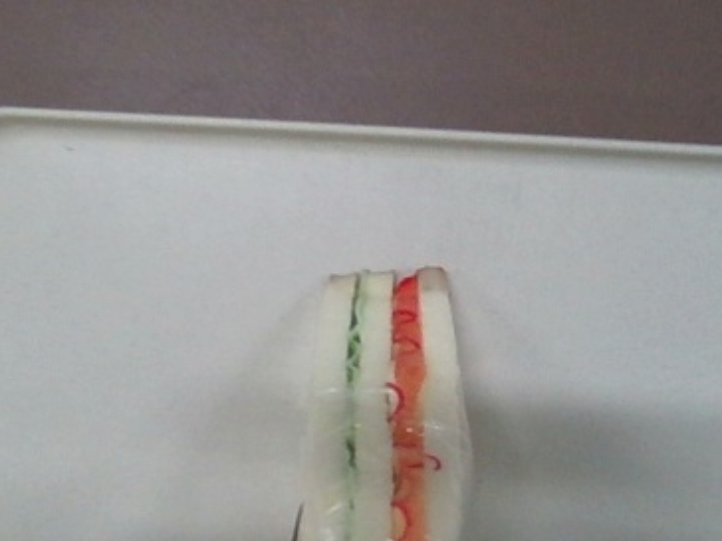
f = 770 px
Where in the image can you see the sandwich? (381, 484)
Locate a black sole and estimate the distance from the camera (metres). I don't see a black sole.
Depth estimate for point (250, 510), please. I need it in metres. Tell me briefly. 0.307 m, roughly.
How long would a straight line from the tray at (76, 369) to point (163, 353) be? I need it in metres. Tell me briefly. They're about 0.037 m apart.
